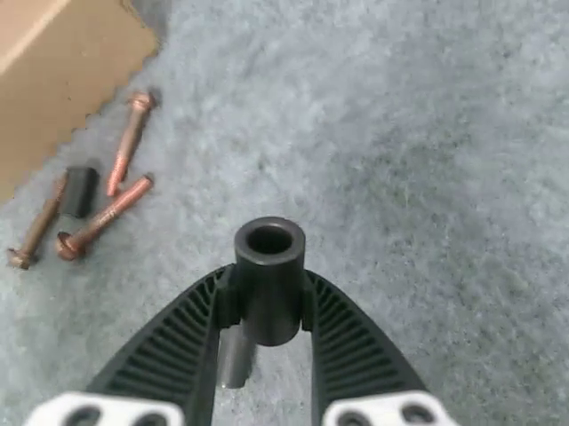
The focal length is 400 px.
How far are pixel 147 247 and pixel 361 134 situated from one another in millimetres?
148

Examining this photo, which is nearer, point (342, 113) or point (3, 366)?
point (342, 113)

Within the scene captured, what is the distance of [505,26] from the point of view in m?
0.22

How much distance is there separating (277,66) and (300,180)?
0.08 meters

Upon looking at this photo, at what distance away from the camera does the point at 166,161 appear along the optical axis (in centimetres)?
26.3

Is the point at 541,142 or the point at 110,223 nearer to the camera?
the point at 541,142

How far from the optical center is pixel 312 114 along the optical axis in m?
0.24

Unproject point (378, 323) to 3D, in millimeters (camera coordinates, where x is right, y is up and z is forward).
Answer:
(43, -55, 201)

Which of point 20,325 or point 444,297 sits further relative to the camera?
point 20,325

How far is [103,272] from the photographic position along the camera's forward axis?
0.847ft

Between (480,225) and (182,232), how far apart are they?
168mm

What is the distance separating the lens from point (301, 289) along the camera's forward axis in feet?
0.39

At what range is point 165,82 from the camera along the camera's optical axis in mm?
279

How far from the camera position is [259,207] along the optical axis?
235 millimetres

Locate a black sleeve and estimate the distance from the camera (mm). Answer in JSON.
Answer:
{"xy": [268, 278], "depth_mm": 108}

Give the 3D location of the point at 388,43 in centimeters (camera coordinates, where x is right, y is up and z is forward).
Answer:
(5.5, 9.9, 23.5)

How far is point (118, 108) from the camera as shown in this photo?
287mm
